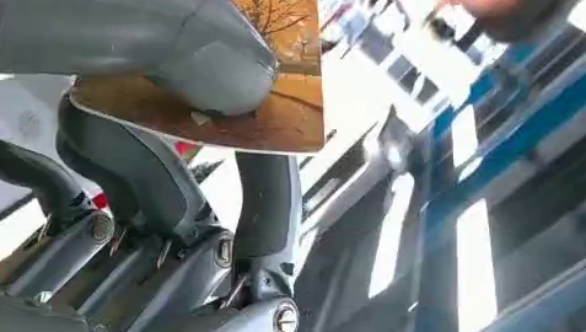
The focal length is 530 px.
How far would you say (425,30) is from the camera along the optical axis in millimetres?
4397

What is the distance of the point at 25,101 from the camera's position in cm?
156.9

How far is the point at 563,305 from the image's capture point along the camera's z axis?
2.416m

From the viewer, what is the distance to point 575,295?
2.387 meters

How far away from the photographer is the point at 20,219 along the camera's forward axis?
3451 millimetres

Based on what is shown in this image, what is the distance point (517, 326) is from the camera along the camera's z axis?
98.86 inches

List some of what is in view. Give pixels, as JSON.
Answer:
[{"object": "card", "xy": [293, 23]}]

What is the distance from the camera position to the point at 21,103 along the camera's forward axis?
1.575 m
